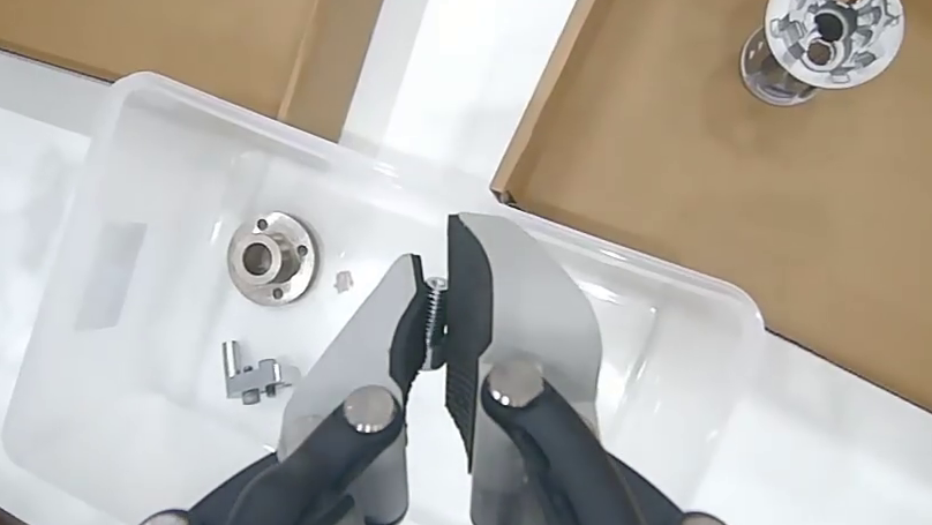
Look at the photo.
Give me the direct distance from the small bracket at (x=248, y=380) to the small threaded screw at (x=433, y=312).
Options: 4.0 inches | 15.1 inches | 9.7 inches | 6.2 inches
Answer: 9.7 inches
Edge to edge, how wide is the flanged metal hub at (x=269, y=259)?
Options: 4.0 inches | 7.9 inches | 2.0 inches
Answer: 2.0 inches
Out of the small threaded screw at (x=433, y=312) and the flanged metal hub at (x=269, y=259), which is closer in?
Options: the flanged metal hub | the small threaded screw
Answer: the small threaded screw
